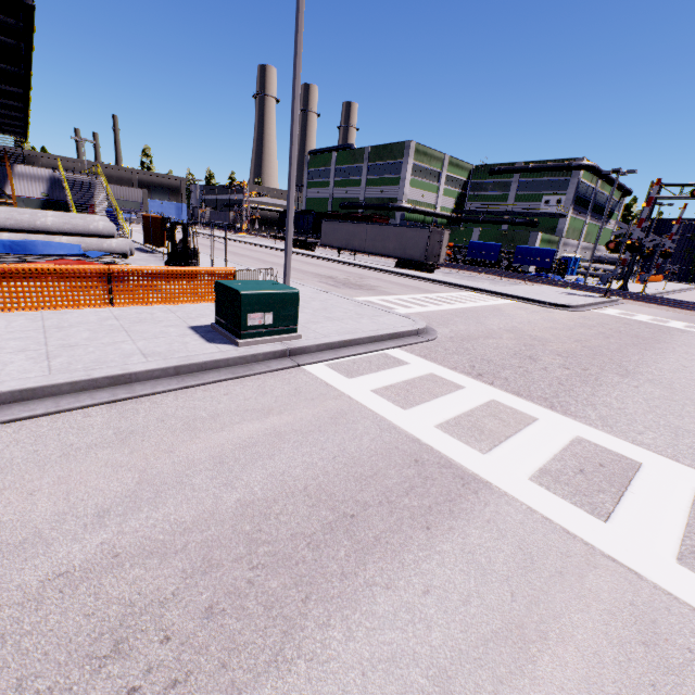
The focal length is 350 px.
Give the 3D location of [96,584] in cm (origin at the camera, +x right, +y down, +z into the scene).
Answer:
(-185, 175, 256)

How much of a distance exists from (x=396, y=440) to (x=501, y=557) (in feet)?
6.24

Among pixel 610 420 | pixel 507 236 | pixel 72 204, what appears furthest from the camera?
pixel 507 236

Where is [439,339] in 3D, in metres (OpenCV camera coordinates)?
(2.66, -0.24, 10.08)

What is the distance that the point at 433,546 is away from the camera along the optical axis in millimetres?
3189

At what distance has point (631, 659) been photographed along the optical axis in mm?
2455

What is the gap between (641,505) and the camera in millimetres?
4043

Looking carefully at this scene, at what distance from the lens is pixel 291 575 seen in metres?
2.79

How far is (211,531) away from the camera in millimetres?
3094

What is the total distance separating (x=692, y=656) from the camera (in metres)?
2.52

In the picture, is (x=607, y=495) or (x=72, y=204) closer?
(x=607, y=495)

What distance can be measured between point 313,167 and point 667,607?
69793mm

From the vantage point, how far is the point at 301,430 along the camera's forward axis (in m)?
4.79

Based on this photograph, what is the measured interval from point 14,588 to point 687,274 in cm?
9994

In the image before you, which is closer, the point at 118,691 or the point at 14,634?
the point at 118,691

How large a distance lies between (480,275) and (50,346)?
3191cm

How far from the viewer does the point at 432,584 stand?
2834 millimetres

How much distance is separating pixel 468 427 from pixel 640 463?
7.68 ft

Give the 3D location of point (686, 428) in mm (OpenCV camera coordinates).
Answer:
(6001, 1431, 6145)

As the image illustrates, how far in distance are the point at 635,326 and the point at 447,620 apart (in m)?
18.3

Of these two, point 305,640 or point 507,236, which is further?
point 507,236

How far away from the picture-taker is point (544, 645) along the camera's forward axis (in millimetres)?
2482

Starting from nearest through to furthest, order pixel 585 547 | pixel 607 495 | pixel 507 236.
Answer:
pixel 585 547 < pixel 607 495 < pixel 507 236
